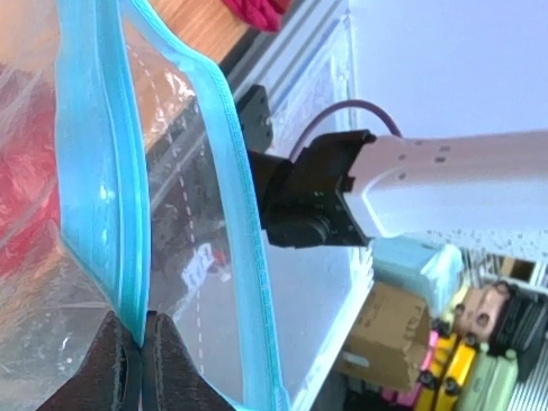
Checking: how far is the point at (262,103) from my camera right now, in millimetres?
692mm
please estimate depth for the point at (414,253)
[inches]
141.4in
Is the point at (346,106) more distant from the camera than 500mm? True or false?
true
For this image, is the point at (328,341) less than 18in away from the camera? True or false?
false
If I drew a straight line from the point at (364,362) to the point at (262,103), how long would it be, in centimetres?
330.1cm
